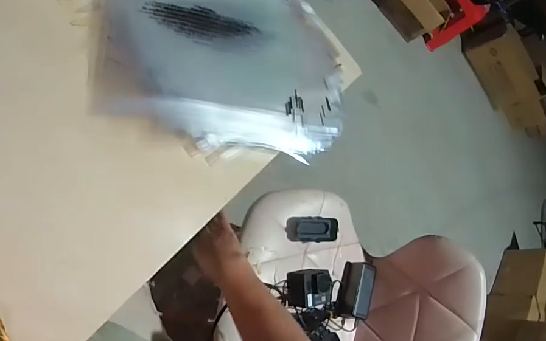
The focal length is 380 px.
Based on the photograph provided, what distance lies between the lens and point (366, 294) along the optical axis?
2.734 ft

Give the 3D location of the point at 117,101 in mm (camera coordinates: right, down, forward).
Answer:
(-131, -66, 309)

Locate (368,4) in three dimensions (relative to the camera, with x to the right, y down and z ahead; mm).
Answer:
(619, -1006, 2051)

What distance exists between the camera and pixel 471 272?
749 millimetres

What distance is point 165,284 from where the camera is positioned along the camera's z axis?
3.376ft

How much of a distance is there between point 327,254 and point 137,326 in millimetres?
488

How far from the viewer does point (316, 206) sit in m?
0.821

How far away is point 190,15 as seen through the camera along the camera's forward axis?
36.5 centimetres

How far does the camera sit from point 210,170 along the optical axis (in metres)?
0.346

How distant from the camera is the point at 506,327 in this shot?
6.679ft

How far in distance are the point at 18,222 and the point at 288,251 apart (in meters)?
0.606

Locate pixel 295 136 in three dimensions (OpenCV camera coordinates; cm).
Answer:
(2.4, -3.5, 38.4)

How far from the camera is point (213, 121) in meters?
0.343

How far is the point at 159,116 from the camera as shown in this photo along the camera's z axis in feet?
1.060

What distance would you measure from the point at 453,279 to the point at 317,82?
1.935 feet
